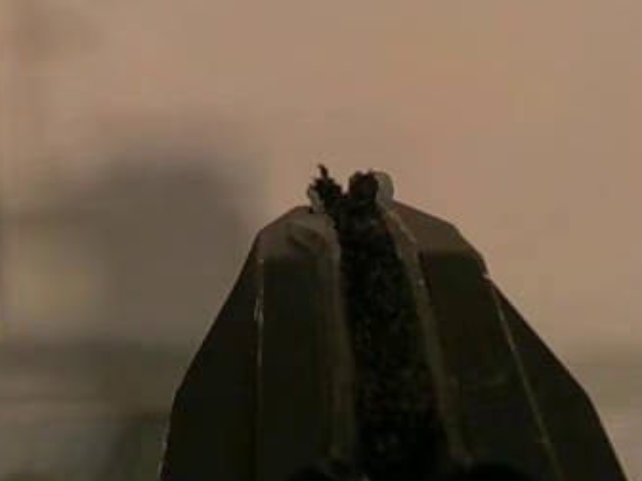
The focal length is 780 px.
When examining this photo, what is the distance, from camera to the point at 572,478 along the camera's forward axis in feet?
0.210

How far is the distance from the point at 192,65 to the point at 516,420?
16.4cm

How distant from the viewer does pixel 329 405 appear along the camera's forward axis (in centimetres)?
6.4

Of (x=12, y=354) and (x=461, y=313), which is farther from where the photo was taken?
(x=12, y=354)

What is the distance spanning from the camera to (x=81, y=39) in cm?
20.9

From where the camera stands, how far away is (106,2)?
0.210 metres

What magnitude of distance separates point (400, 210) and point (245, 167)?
0.386 feet

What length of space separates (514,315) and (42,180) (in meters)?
0.164

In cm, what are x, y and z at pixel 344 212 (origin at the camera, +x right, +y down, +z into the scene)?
(0.3, -0.3, 8.9)

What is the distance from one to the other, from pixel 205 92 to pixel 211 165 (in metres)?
0.020

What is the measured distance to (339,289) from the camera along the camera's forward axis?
0.076 m

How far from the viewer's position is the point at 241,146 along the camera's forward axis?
0.674 ft

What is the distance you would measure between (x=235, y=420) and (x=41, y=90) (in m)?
0.169

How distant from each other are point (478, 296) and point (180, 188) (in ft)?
0.465

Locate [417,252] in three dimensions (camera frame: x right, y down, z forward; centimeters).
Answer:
(1.0, 0.1, 8.1)

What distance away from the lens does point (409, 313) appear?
0.240 ft

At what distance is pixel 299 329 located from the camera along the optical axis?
71mm

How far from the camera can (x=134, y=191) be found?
0.207m

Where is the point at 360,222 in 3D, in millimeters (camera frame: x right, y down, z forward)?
(4, -2, 87)
